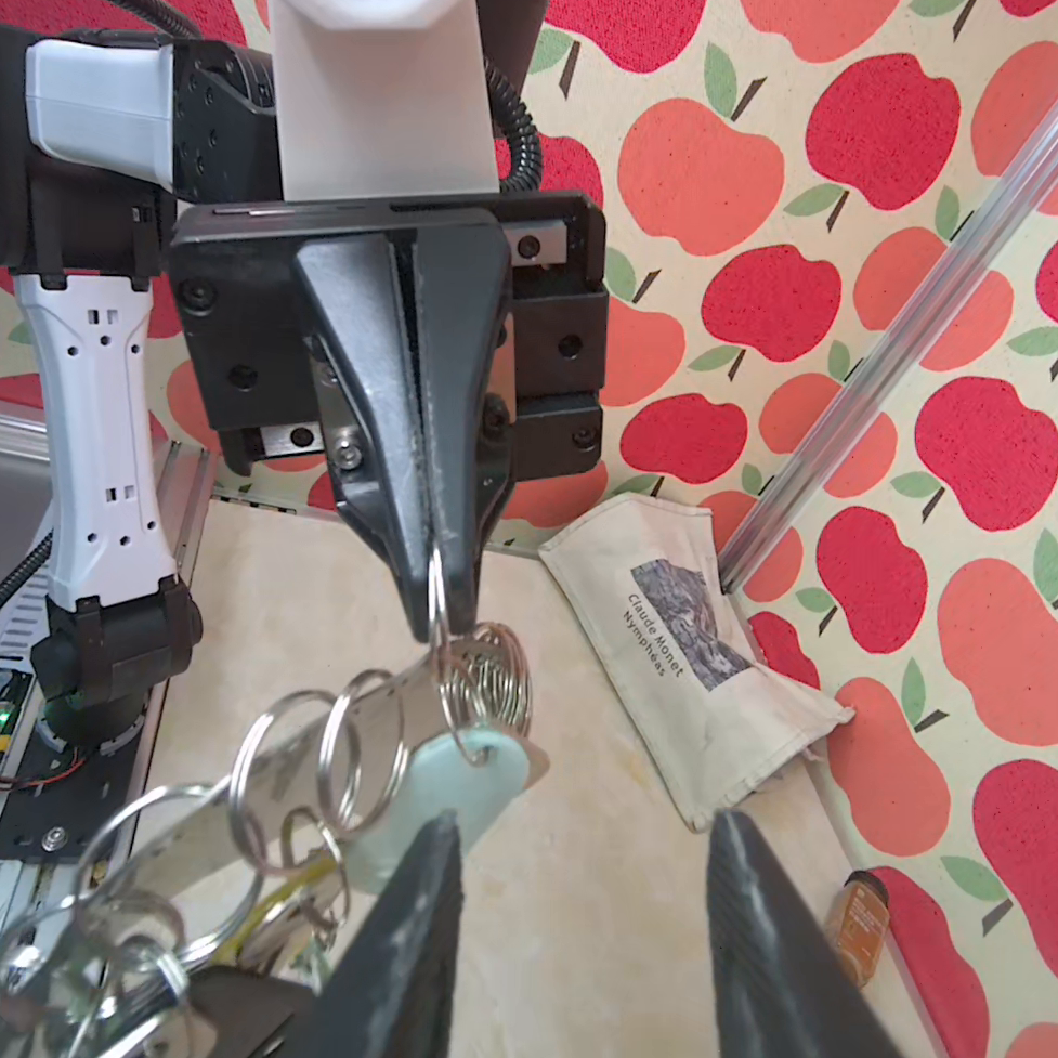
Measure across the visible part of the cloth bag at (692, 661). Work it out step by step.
True span ≈ 34.6 cm
Opposite edges: (587, 514), (772, 772)
Apparent span = √((772 − 587)² + (772 − 514)²) = 317 px
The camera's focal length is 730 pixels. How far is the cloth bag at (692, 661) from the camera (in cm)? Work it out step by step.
Depth = focal length × true span ÷ apparent span = 730 × 34.6 ÷ 317 = 79.7 cm
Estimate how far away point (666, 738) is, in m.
0.786
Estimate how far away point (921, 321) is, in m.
0.909
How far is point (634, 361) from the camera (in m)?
0.874
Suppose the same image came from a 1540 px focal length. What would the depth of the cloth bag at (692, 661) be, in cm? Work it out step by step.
Depth = focal length × true span ÷ apparent span = 1540 × 34.6 ÷ 317 = 168.1 cm
